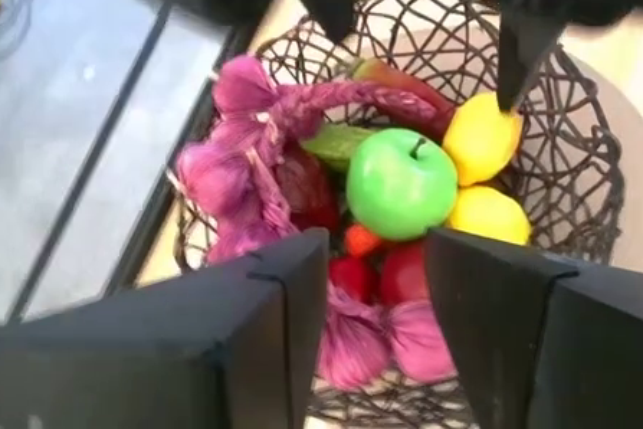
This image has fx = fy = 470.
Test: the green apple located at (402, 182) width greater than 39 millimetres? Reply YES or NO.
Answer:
YES
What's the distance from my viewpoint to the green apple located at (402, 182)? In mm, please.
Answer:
It's about 313 millimetres away.
